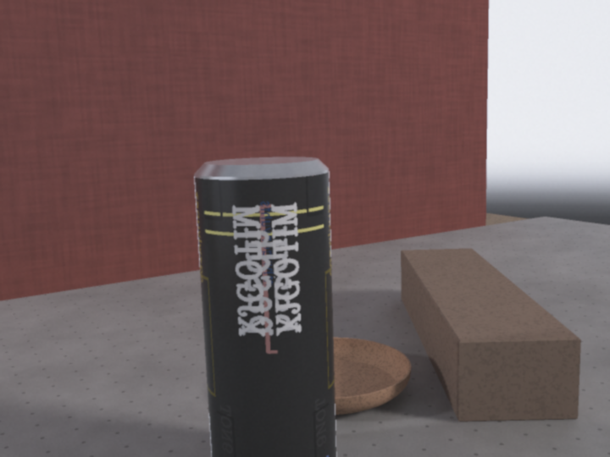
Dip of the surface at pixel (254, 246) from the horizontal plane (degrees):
90
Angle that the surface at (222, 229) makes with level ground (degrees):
90
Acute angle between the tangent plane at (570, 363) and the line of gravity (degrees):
0
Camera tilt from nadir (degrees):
80
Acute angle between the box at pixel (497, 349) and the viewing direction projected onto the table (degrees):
1
